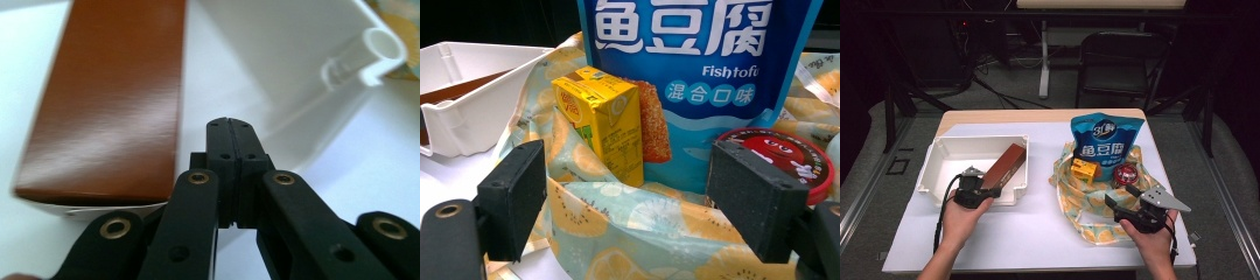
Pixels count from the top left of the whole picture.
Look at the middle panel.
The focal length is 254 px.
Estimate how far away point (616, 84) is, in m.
0.18
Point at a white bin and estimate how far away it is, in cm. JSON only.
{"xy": [455, 117], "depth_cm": 26.8}
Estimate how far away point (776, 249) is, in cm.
7.0
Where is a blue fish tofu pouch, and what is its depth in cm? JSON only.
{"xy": [701, 70], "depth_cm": 17.2}
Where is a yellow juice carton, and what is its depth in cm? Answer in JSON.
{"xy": [602, 117], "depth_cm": 17.4}
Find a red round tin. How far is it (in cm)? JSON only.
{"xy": [779, 153], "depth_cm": 15.5}
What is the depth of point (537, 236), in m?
0.21
